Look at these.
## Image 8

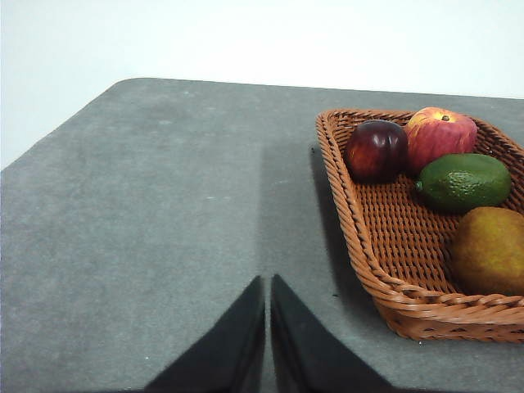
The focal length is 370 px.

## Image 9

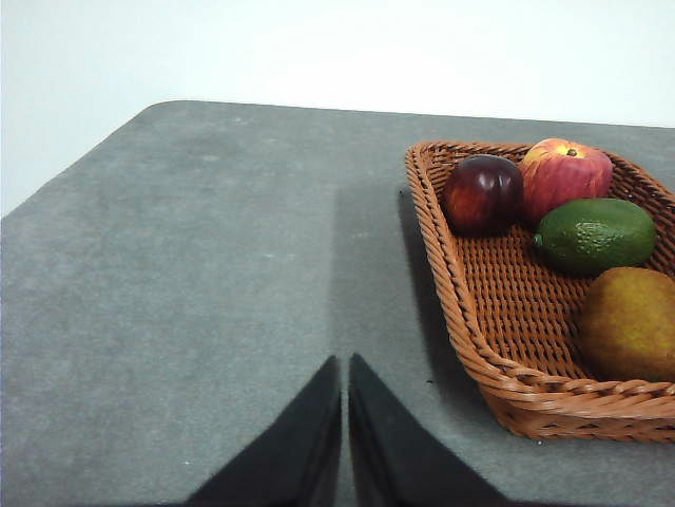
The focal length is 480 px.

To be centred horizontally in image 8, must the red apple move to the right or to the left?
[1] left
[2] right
[1]
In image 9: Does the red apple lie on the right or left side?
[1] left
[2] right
[2]
